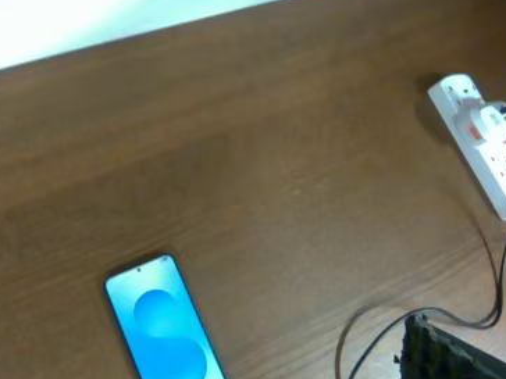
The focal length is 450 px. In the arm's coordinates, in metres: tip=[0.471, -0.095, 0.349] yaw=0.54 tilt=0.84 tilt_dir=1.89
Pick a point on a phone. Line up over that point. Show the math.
Phone: pixel (164, 333)
Going straight down, the gripper lands at: (98, 354)
Gap right in the picture ≈ 0.061 m
Gap up in the picture ≈ 0.020 m
Picture right, in the arm's axes = (cos(yaw), sin(yaw)) = (cos(0.54), sin(0.54)) = (0.858, 0.514)
Picture up, in the arm's axes = (-sin(yaw), cos(yaw)) = (-0.514, 0.858)
Move = gap right · picture right + gap up · picture up = 0.061 · (0.858, 0.514) + 0.020 · (-0.514, 0.858) = (0.042, 0.049) m
Goal = tip + move = (0.471, -0.095) + (0.042, 0.049) = (0.513, -0.046) m
Distance to move = √(0.042² + 0.049²) = 0.065 m
Lined up before moving (within 0.02 m)? 0.065 ≥ 0.02, so no
